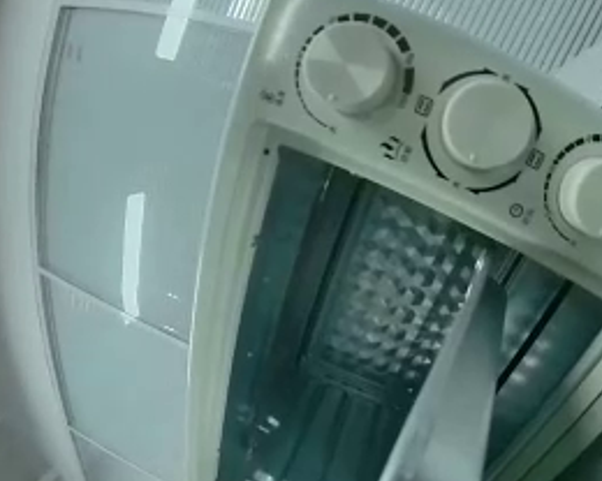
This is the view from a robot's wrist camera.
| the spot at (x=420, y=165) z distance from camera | 154 mm |
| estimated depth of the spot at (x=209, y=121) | 1080 mm |
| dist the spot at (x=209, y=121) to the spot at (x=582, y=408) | 1123 mm |
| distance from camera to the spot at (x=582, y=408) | 137 mm |
